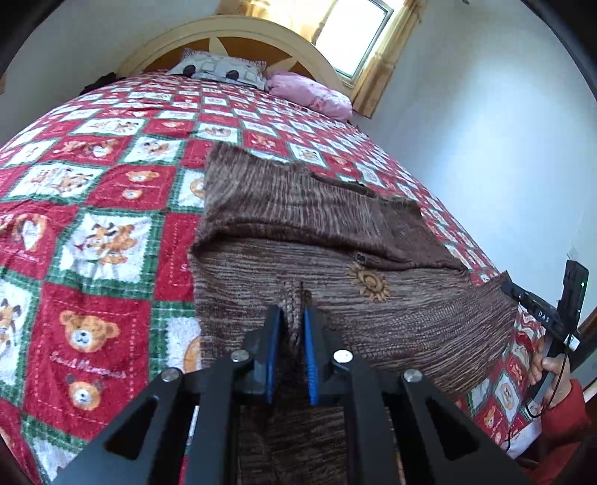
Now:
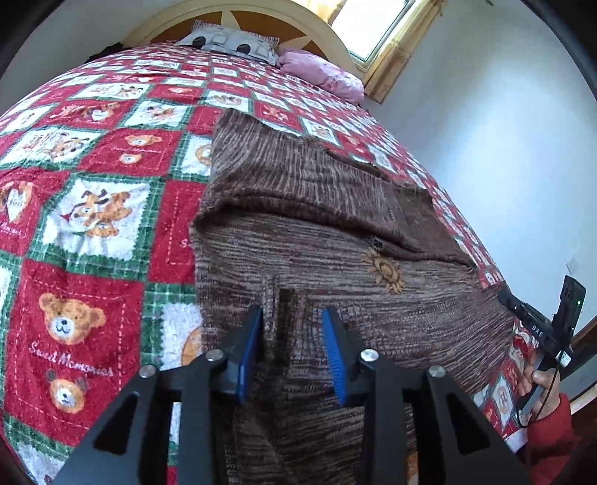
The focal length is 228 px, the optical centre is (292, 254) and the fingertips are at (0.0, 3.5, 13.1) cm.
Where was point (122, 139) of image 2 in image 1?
[123, 175]
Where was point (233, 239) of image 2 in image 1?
[225, 262]
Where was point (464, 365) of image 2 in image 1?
[462, 359]
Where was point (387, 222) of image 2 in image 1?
[371, 236]
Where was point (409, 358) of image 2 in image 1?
[391, 358]
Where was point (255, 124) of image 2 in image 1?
[243, 155]
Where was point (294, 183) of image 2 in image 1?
[280, 209]
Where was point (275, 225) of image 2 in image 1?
[263, 248]
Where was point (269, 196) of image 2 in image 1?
[256, 222]
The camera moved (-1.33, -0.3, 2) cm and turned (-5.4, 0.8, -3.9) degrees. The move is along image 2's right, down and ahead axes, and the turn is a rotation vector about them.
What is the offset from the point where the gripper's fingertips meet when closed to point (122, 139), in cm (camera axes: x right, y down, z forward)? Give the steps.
Same point in image 1: (123, 175)
Lens distortion: too large to triangulate
Depth by eye ≈ 15.3 cm
Right of the camera ≈ -16.5 cm
Down from the camera ≈ -11.1 cm
From the fingertips = (right, down, depth) − fingertips = (-16.5, -11.1, 15.3) − (0.0, 3.5, 13.1) = (-16.5, -14.6, 2.2) cm
Between the fingers? no
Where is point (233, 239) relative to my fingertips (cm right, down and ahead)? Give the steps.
Same point in image 1: (225, 262)
Lens distortion: small
Corrected for the turn = (225, 262) rotated by (5.4, -0.8, 3.9) degrees = (222, 236)
Shift in x = 222 − 233 = -11 px
Pixels from centre = 222 − 292 = -70 px
Depth = (focal length × move right − pixels from centre × move ahead) ÷ shift = (228 × (-1.33) − (-70) × 2) ÷ (-11) = (-303.24 − (-140)) ÷ (-11) = -163.24 ÷ (-11) = 14.8 cm
Right of the camera = (x − centre x) × depth ÷ focal length = (233 − 292) × 14.8 ÷ 228 = -3.8 cm
Down from the camera = (y − centre y) × depth ÷ focal length = (239 − 254) × 14.8 ÷ 228 = -1.0 cm
From the fingertips = (right, down, depth) − fingertips = (-3.8, -1.0, 14.8) − (0.0, 3.5, 13.1) = (-3.8, -4.5, 1.7) cm
Between the fingers? no
